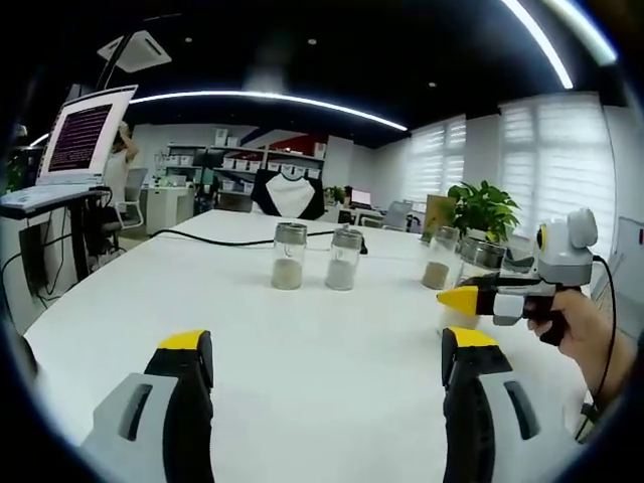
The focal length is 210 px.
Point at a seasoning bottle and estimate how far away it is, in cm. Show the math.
Position in the image: (289, 244)
Endpoints: (275, 255), (304, 257)
Size in pixels = √((304 - 275)² + (257 - 255)²) = 29 px
True size ≈ 4.0 cm
Depth = focal length × true size / size in pixels = 210 × 4.0 / 29 = 29.0 cm
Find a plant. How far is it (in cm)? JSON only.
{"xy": [484, 208], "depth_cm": 73.8}
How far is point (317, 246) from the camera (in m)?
0.57
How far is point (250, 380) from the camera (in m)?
0.12
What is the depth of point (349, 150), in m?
4.87
